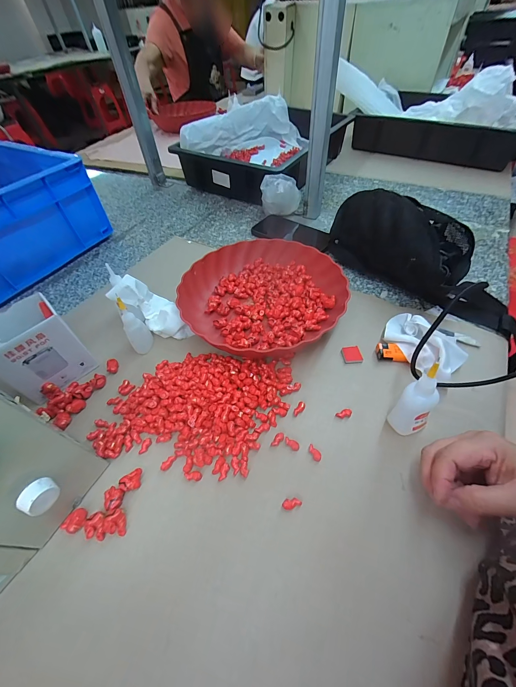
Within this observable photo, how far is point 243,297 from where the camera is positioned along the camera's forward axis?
0.462 m

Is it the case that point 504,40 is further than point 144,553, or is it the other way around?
point 504,40

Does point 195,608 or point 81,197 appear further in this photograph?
point 81,197

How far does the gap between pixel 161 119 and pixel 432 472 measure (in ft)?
4.583

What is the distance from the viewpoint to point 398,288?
0.458 meters

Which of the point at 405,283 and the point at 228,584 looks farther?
the point at 405,283

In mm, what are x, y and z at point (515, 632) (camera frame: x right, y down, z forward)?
(158, 177, 171)

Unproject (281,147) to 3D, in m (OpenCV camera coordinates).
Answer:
(0.074, -0.621, 0.885)

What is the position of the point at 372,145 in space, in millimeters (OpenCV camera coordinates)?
(340, -588, 829)

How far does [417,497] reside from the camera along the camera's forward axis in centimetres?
27.1

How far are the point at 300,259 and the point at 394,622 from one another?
44.9cm

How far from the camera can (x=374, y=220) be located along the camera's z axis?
17.03 inches

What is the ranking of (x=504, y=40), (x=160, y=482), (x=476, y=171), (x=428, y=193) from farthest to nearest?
1. (x=504, y=40)
2. (x=476, y=171)
3. (x=428, y=193)
4. (x=160, y=482)

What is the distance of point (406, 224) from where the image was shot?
16.37 inches

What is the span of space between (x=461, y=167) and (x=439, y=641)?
978mm

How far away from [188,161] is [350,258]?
49.7cm

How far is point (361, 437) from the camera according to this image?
0.311m

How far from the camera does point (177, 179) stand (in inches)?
31.98

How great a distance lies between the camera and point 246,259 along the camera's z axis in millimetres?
505

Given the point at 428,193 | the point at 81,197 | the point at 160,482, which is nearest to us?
the point at 160,482

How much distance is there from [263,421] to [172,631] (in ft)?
0.623

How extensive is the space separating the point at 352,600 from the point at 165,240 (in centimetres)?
63.8

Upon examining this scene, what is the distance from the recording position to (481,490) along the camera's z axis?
23.0cm
